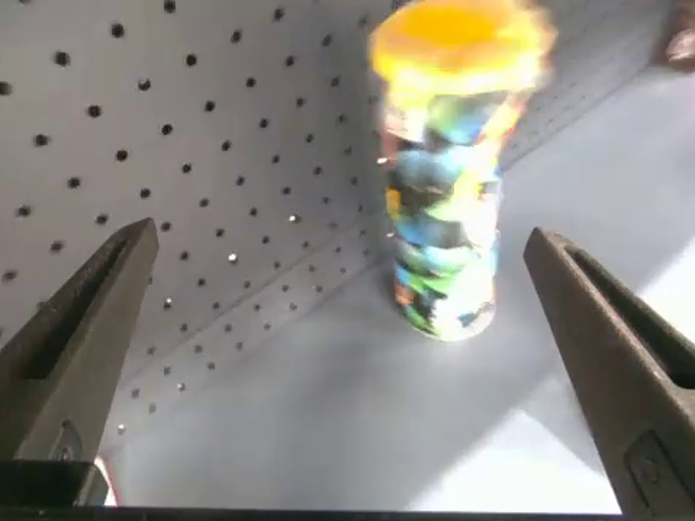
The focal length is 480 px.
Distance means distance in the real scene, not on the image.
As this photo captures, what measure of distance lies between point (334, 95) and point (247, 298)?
5.67 inches

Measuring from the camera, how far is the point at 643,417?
8.7 cm

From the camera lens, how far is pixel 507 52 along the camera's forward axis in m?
0.198

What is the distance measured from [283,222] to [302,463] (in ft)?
0.503

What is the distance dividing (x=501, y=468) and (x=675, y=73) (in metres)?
0.466

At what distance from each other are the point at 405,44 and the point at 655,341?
158 millimetres

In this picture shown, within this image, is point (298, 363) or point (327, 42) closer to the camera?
point (327, 42)

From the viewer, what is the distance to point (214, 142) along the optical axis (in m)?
0.248

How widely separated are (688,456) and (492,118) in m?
0.166

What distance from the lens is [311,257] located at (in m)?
0.345

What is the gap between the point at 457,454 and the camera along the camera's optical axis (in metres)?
0.288

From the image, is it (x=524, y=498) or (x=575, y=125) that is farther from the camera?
(x=575, y=125)

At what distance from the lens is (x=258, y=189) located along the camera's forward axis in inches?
11.16

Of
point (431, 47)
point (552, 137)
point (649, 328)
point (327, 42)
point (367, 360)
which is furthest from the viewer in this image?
point (552, 137)

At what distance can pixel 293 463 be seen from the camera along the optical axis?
0.964ft

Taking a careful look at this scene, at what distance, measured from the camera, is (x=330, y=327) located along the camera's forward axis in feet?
1.183

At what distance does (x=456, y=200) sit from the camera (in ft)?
0.818

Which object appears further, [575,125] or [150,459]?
[575,125]

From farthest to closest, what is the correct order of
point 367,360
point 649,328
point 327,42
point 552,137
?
point 552,137 → point 367,360 → point 327,42 → point 649,328

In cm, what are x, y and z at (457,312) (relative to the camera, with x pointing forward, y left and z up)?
(32.1, -7.2, -3.4)

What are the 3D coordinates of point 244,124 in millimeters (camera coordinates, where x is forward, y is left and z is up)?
(254, 56, 74)

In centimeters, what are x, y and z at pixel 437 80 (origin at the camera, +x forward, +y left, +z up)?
(19.8, -3.6, 7.3)

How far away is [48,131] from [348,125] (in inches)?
6.78
